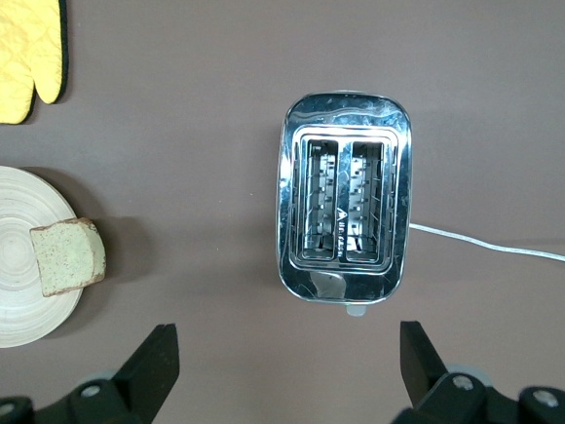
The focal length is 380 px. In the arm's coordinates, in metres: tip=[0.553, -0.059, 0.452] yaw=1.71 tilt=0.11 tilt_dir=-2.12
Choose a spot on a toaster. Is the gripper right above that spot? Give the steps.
Toaster: pixel (346, 211)
Going straight down, the gripper lands at: (324, 228)
Error right in the image ~ 0.028 m
Error up in the image ~ 0.023 m
Image right, in the arm's axes = (cos(yaw), sin(yaw)) = (cos(1.71), sin(1.71)) = (-0.139, 0.990)
Image up, in the arm's axes = (-sin(yaw), cos(yaw)) = (-0.990, -0.139)
Move = error right * image right + error up * image up = 0.028 * (-0.139, 0.990) + 0.023 * (-0.990, -0.139) = (-0.027, 0.025) m
Target = tip + move = (0.553, -0.059) + (-0.027, 0.025) = (0.526, -0.034) m
Distance to move = sqrt((-0.027)**2 + 0.025**2) = 0.037 m
Lined up (within 0.02 m)? 0.037 >= 0.02, so no
